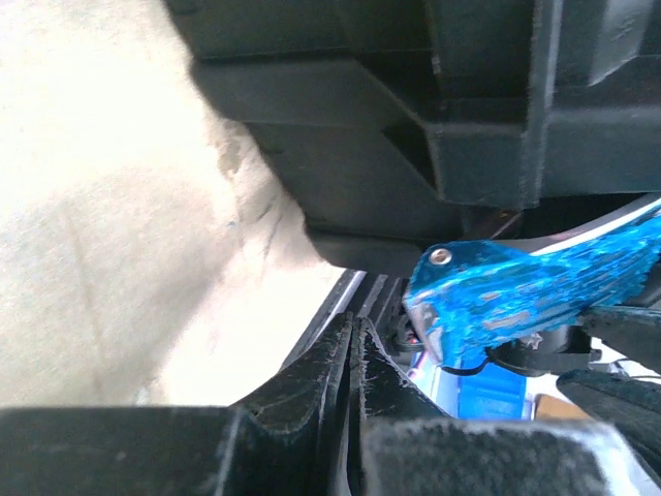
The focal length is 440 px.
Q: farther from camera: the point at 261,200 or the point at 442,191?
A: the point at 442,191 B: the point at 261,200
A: B
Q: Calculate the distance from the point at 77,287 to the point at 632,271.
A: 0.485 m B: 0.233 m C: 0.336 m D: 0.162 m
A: D
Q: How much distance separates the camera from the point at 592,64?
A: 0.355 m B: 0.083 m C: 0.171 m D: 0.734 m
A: B
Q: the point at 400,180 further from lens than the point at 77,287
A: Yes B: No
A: A
